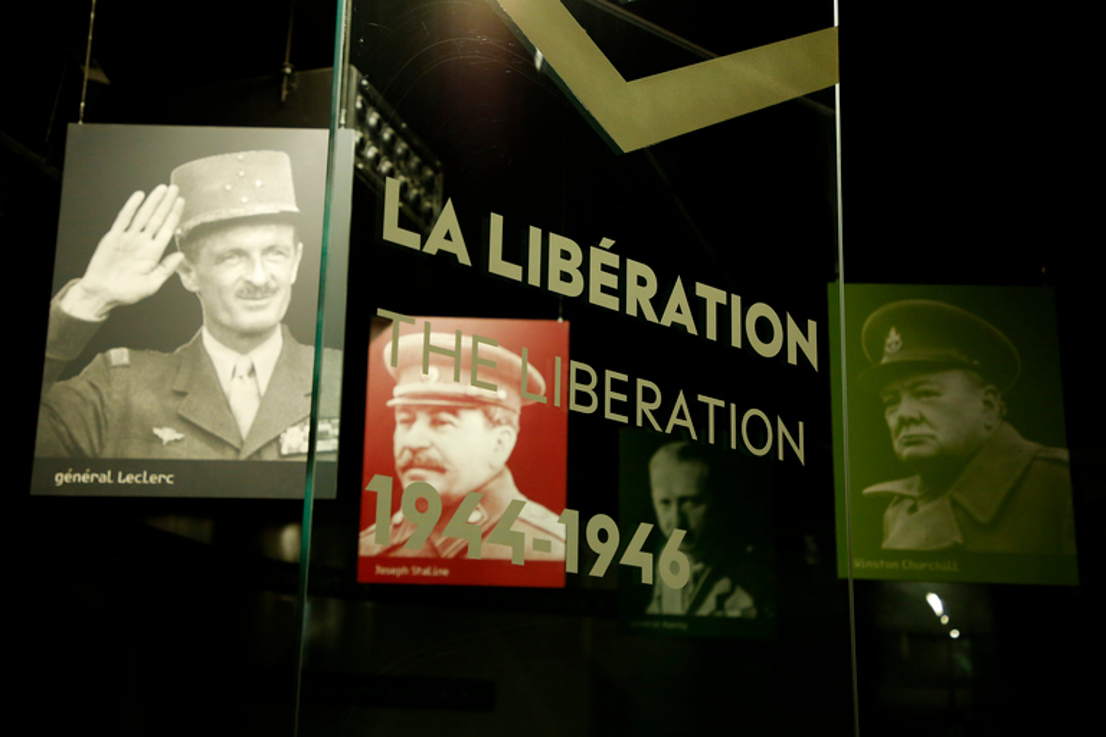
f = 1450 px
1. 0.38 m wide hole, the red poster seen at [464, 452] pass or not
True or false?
false
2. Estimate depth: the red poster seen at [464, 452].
3.89 m, roughly.
